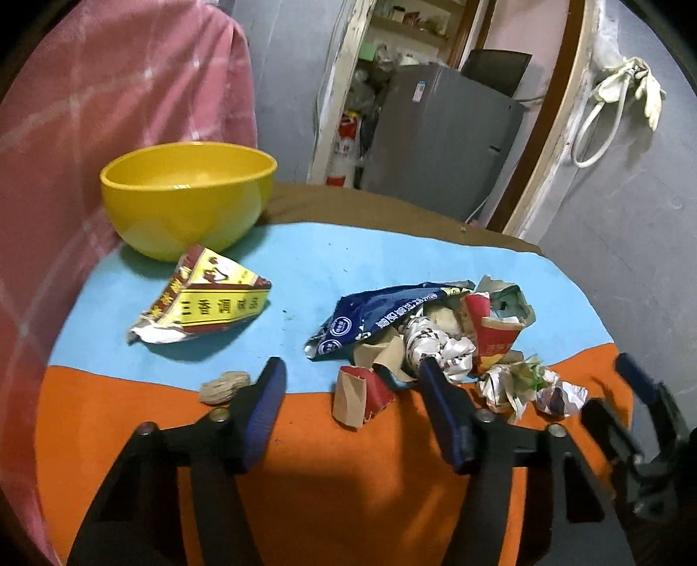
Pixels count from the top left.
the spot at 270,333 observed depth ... 15 cm
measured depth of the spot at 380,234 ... 24 cm
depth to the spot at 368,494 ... 9 cm
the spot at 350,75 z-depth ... 47 cm
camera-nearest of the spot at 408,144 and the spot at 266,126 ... The spot at 266,126
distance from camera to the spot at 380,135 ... 121 cm
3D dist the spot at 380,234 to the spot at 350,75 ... 51 cm
